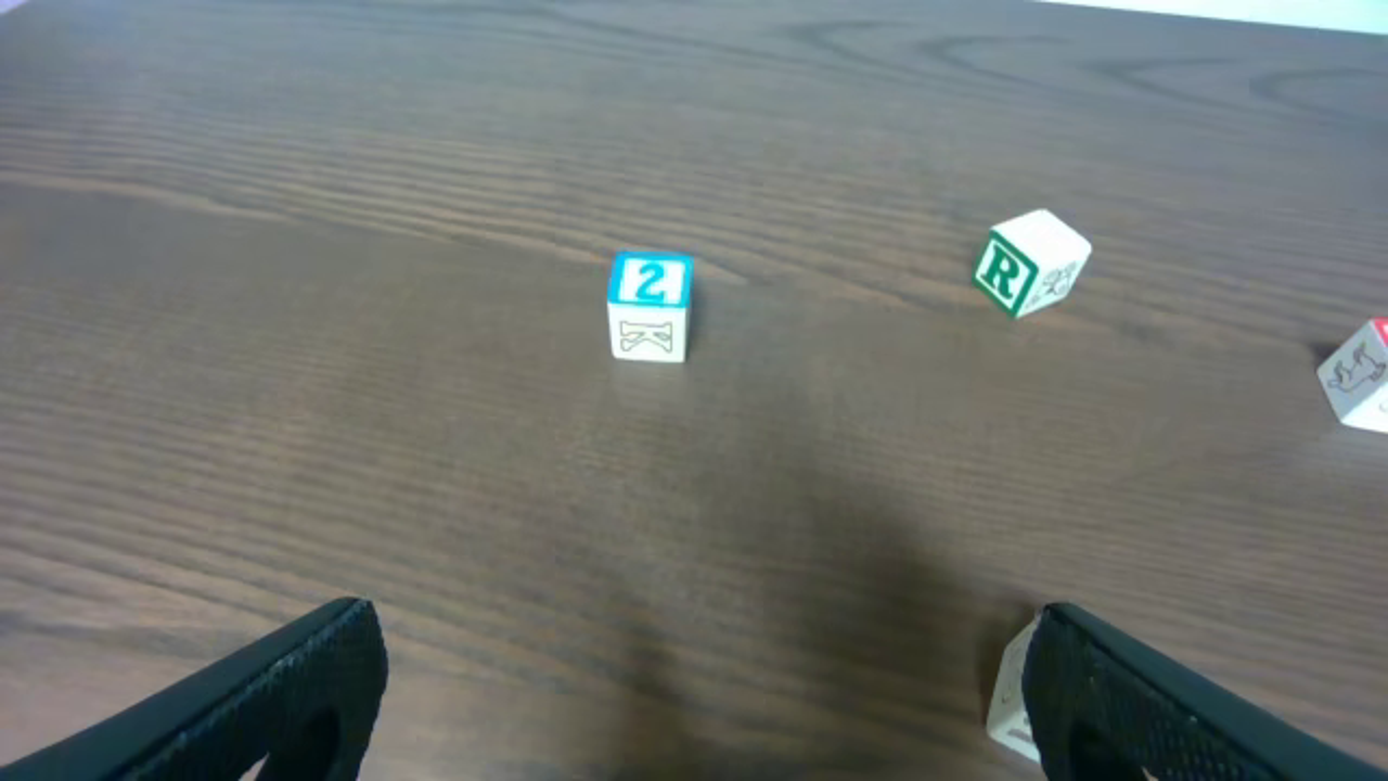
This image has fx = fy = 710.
Which side of centre would the cube near column 1352, row 372 appear on in a copy of this photo wrongly mirrored left-to-right once, left or right?
(A) right (B) left
(B) left

False or true: from the camera, it is false that the cube near column 1352, row 372 is left of the block near column 1033, row 259?
(A) false (B) true
(B) true

